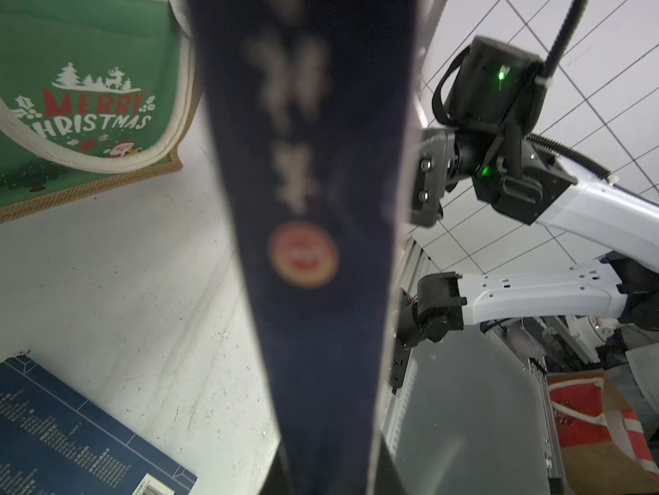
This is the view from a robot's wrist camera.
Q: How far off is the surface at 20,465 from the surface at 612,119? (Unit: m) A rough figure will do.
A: 0.87 m
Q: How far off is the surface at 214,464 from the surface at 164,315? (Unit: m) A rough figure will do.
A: 0.15 m
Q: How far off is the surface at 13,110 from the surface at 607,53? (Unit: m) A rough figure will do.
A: 0.78 m
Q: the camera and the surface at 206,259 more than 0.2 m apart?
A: yes
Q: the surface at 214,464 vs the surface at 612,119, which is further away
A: the surface at 612,119
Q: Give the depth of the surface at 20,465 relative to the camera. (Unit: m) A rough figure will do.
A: 0.20 m
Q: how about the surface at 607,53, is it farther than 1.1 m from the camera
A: no
